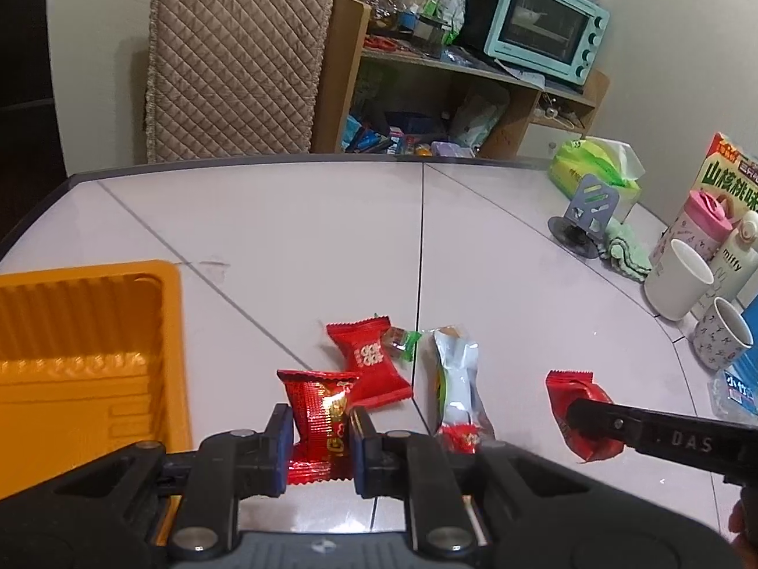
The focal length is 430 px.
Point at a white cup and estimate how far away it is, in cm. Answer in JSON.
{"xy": [681, 278], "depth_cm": 41.4}
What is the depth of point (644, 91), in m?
0.939
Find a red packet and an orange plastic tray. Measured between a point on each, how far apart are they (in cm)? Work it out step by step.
Red packet: at (380, 385), depth ≈ 30.6 cm
Orange plastic tray: at (18, 377), depth ≈ 26.9 cm
Difference across the image ≈ 27.3 cm
Depth difference = 30.6 - 26.9 = 3.7 cm
Straight-line distance = √(difference across the image² + depth difference²) = √(27.3² + 3.7²) = 27.5 cm
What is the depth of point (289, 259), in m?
0.407
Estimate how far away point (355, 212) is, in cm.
47.8
